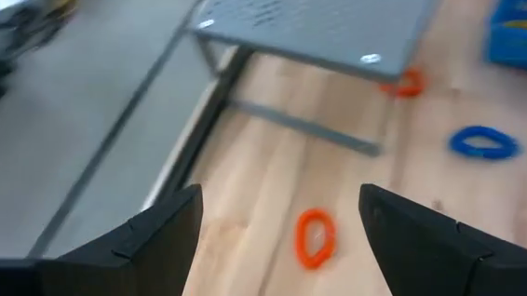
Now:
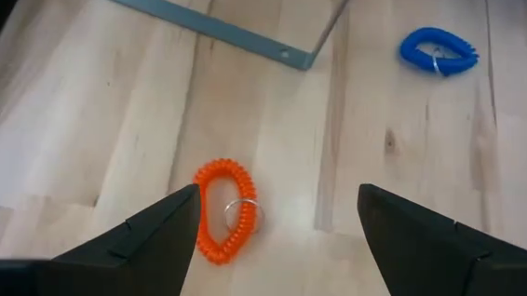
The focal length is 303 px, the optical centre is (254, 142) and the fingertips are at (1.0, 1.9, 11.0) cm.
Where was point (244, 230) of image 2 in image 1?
[327, 251]
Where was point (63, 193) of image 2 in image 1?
[232, 219]
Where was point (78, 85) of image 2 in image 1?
[241, 164]
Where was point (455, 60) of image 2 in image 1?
[497, 149]
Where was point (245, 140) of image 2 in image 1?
[332, 198]
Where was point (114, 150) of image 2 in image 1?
[258, 199]
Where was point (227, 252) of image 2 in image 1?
[315, 264]
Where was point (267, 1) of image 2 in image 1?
[352, 112]
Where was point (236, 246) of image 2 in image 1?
[321, 260]
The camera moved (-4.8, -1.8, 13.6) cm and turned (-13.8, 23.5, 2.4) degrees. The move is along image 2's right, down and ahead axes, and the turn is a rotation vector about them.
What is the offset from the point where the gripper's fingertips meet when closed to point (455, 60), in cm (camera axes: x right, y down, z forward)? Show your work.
In image 1: (497, 149)
Lens distortion: small
Corrected for the turn = (497, 149) rotated by (13.8, -23.5, -2.4) degrees = (338, 74)
Disparity in x = 338 - 455 = -117 px
Pixels from centre = 338 - 254 = 84 px
Depth = (focal length * move right - pixels from centre * move ahead) / disparity = (303 * (-4.8) - 84 * 13.6) / (-117) = (-1454.4 - 1142.4) / (-117) = -2596.8 / (-117) = 22.2 cm
Right of the camera ≈ 15.0 cm
Down from the camera ≈ -6.0 cm
Offset = (right, down, depth) - fingertips = (15.0, -6.0, 22.2) - (1.0, 1.9, 11.0) = (14.0, -7.9, 11.2) cm
Between the fingers? no
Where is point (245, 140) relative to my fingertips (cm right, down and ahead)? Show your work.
In image 1: (332, 198)
Lens distortion: small
Corrected for the turn = (332, 198) rotated by (13.8, -23.5, -2.4) degrees = (206, 122)
Disparity in x = 206 - 245 = -39 px
Pixels from centre = 206 - 254 = -48 px
Depth = (focal length * move right - pixels from centre * move ahead) / disparity = (303 * (-4.8) - (-48) * 13.6) / (-39) = (-1454.4 - (-652.8)) / (-39) = -801.6 / (-39) = 20.6 cm
Right of the camera = (x - centre x) * depth / focal length = (245 - 254) * 20.6 / 303 = -0.6 cm
Down from the camera = (y - centre y) * depth / focal length = (140 - 142) * 20.6 / 303 = -0.1 cm
Offset = (right, down, depth) - fingertips = (-0.6, -0.1, 20.6) - (1.0, 1.9, 11.0) = (-1.6, -2.0, 9.6) cm
Between the fingers? no
